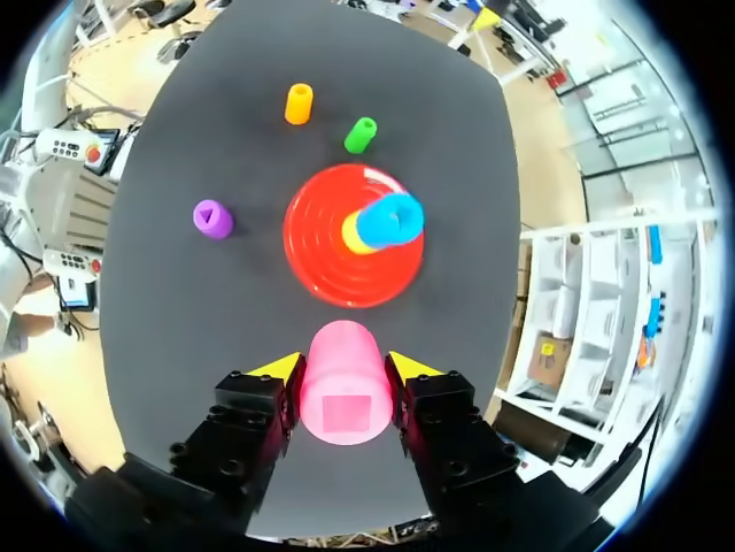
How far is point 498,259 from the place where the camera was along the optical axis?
0.376 metres

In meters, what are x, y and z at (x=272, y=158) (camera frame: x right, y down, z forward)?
(-0.100, -0.137, 0.267)

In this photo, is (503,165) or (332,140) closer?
(332,140)

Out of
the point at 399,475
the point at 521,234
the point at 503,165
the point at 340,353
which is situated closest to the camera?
the point at 340,353

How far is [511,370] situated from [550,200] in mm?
1454

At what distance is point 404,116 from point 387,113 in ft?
0.098

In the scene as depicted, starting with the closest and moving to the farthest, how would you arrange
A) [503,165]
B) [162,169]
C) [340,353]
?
1. [340,353]
2. [162,169]
3. [503,165]

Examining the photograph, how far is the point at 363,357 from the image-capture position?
91 mm

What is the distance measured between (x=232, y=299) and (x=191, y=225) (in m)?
0.103

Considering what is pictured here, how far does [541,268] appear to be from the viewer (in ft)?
3.979

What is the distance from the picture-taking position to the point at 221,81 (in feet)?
0.778

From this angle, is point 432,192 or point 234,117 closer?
point 234,117

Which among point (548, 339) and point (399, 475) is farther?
point (548, 339)

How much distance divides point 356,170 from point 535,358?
1.662 metres

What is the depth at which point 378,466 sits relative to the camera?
31.4 centimetres

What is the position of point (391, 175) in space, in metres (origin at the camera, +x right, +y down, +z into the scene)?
(0.051, -0.128, 0.313)

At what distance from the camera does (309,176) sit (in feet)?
0.922

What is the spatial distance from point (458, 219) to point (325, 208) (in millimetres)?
211

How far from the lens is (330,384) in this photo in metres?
0.073

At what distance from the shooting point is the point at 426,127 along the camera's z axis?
33.2 centimetres

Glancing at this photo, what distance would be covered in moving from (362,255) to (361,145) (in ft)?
0.459

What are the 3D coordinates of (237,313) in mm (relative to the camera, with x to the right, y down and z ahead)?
(-136, 52, 258)

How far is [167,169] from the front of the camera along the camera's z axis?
8.84 inches
